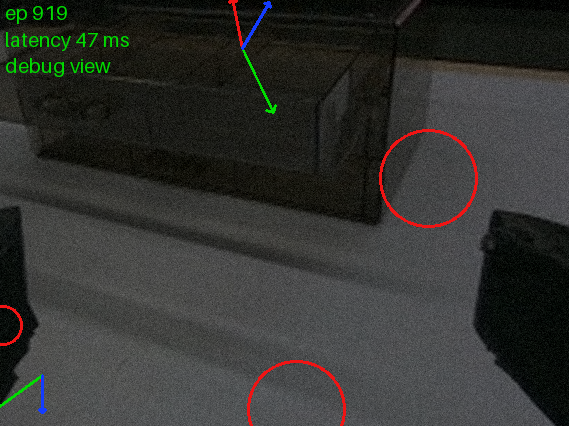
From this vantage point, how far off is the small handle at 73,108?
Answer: The small handle at 73,108 is at a depth of 25.2 cm.
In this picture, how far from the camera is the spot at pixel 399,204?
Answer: The spot at pixel 399,204 is at a depth of 33.9 cm.
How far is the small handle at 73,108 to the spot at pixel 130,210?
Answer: The distance from the small handle at 73,108 to the spot at pixel 130,210 is 9.1 cm.
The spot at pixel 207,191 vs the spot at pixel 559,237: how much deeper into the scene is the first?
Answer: The spot at pixel 207,191 is farther from the camera than the spot at pixel 559,237 by 25.8 cm.
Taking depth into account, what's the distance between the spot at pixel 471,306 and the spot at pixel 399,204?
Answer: The straight-line distance between the spot at pixel 471,306 and the spot at pixel 399,204 is 8.6 cm.
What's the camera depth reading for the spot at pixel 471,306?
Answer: The spot at pixel 471,306 has a depth from the camera of 26.6 cm.
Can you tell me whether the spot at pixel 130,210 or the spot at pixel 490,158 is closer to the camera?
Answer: Measured from the camera, the closer of the spot at pixel 130,210 and the spot at pixel 490,158 is the spot at pixel 130,210.
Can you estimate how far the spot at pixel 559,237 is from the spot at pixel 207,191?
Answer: The segment joining the spot at pixel 207,191 and the spot at pixel 559,237 has a length of 27.2 cm.
